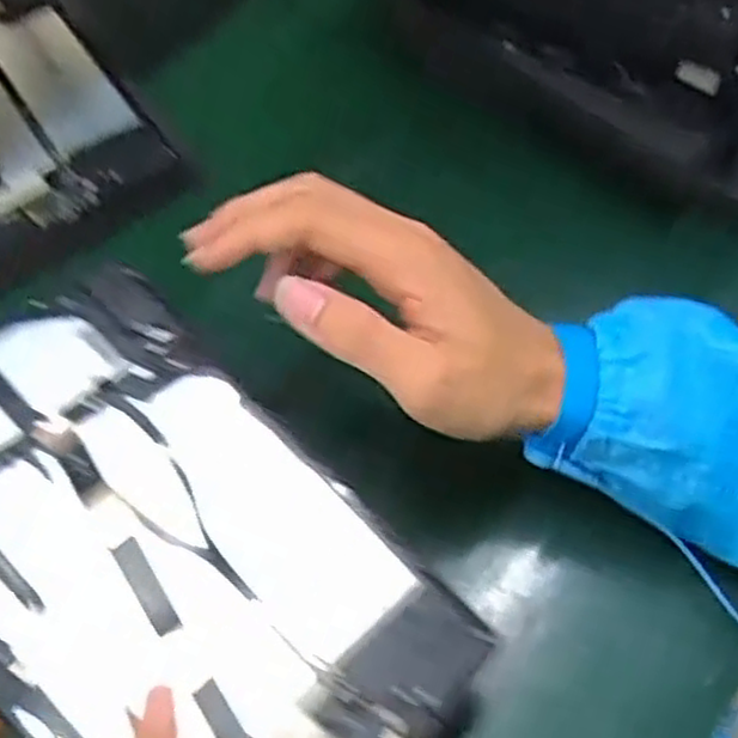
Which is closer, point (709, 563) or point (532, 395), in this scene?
point (532, 395)

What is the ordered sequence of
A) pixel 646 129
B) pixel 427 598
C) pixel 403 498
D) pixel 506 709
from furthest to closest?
pixel 646 129 → pixel 403 498 → pixel 506 709 → pixel 427 598

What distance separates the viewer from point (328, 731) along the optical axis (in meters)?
0.290

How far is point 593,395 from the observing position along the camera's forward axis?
0.368 m

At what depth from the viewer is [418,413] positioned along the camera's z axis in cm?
34.4

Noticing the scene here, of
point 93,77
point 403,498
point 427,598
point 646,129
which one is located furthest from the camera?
point 93,77

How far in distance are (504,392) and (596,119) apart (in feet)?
0.786

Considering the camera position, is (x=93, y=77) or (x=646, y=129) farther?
(x=93, y=77)

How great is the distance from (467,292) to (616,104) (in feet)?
0.739

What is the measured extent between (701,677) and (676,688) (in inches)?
0.52

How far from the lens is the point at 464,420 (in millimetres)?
348

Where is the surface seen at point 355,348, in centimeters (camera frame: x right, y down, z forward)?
(-0.5, -0.6, 33.7)

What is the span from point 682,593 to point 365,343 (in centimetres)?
20.5

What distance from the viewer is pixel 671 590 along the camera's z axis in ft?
1.305

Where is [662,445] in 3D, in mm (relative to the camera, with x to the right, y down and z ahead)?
(127, 34, 358)

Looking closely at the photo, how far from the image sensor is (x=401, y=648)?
316 mm

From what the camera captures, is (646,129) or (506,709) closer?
(506,709)

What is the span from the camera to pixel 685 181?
51.4 cm

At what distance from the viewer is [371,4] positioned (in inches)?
22.01

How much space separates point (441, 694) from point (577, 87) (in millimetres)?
368

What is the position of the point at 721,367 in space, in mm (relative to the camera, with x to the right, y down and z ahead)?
(151, 1, 359)

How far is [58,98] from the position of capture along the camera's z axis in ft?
1.832
